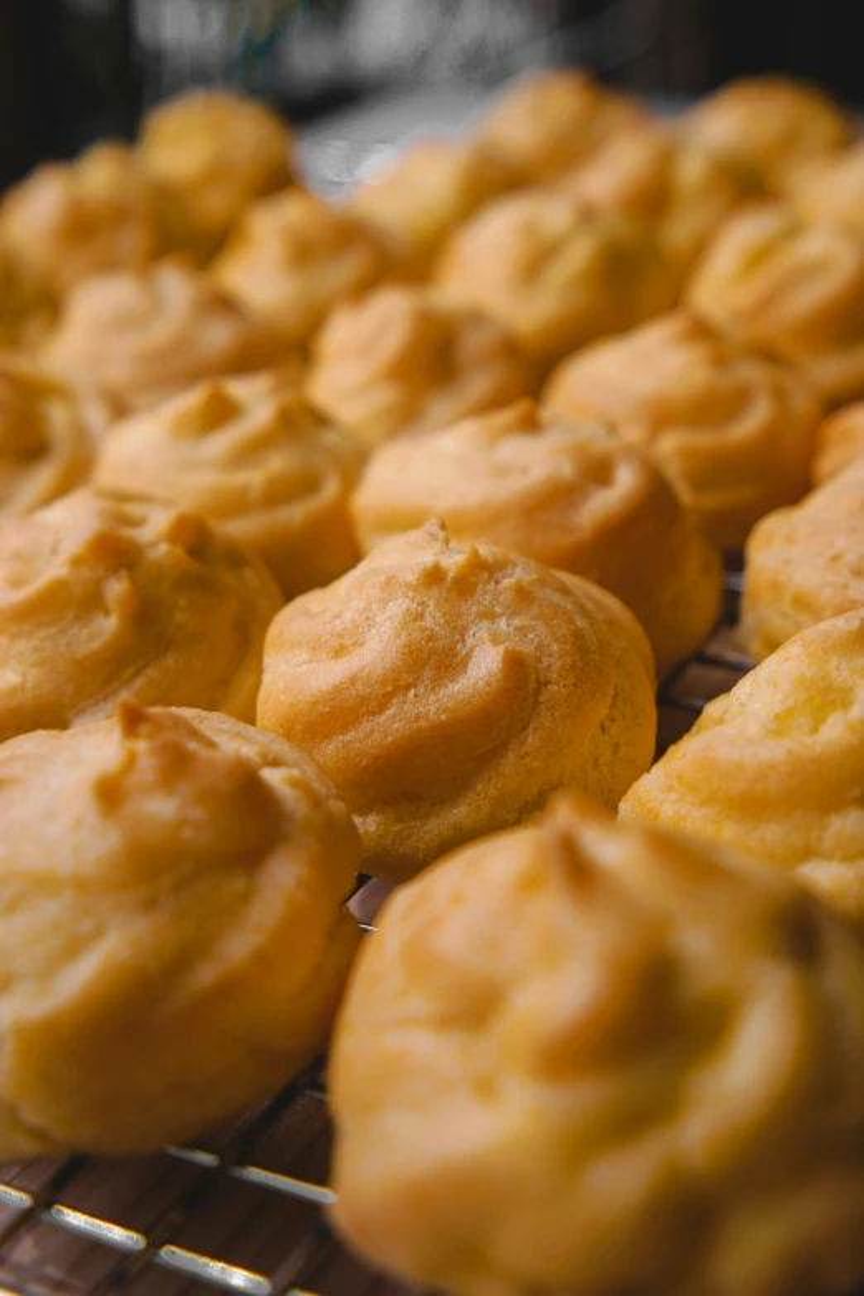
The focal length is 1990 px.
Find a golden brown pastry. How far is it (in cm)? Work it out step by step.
Position in the image: (457, 692)
Opposite edges: (262, 692), (652, 692)
Span in pixels = 652 − 262 = 390 px
True span ≈ 5.4 cm
Distance from the camera = focal length × true span ÷ span in pixels = 1990 × 5.4 ÷ 390 = 27.6 cm
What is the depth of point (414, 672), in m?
0.272
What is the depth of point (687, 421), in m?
0.357
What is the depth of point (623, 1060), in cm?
20.8
